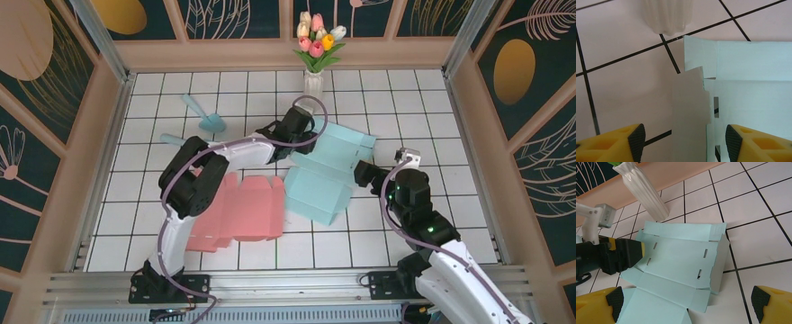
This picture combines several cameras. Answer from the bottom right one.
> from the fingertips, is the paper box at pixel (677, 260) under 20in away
yes
